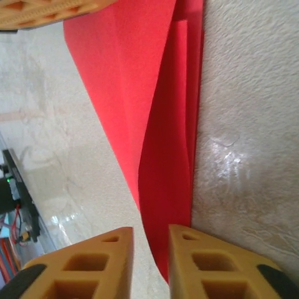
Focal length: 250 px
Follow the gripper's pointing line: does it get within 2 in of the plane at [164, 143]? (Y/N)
Y.
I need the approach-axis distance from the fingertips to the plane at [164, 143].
0.007 m.
